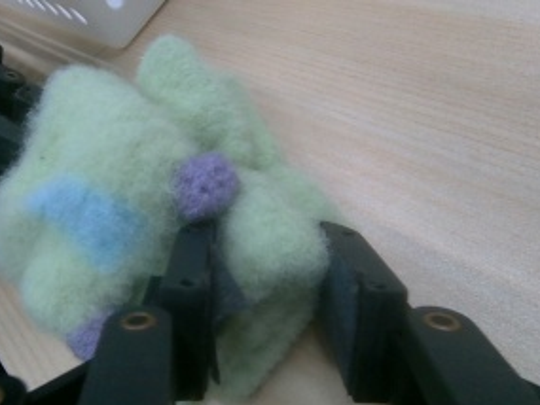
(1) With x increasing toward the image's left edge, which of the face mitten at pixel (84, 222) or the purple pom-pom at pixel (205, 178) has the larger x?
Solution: the face mitten
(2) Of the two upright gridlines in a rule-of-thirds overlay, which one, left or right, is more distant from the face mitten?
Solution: right
